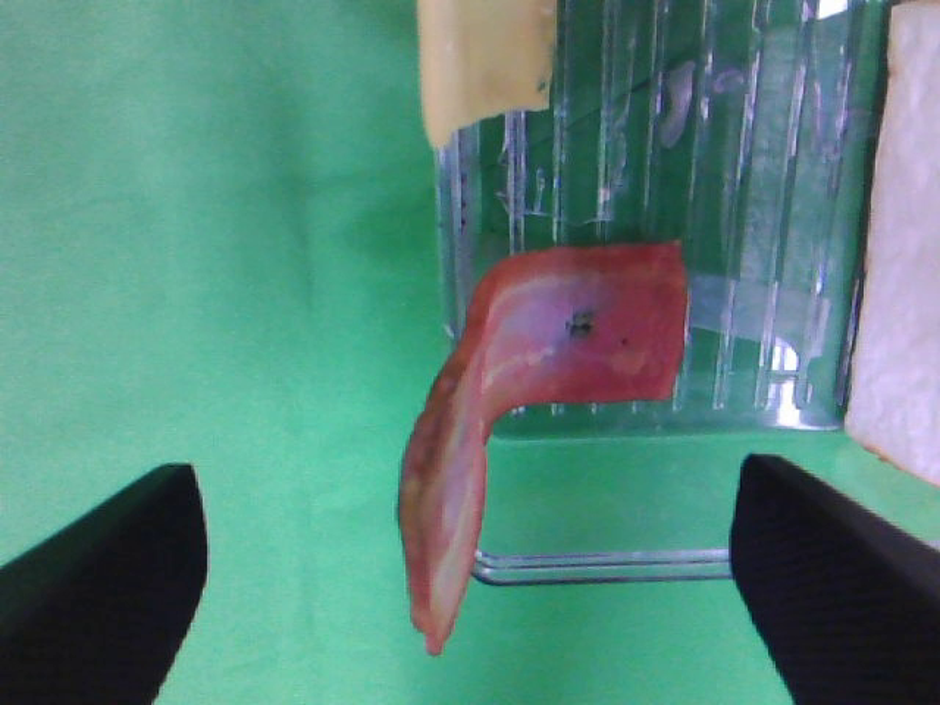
(1) Is the bread slice at [892, 417] on the gripper's right or left side?
Solution: right
(2) What is the Euclidean distance from the gripper fingertips to the cheese at [488, 50]? [cm]
Solution: about 8.5 cm
(3) If I'm looking through this camera, how far away is the bread slice at [892, 417]? [cm]
Solution: about 17.7 cm
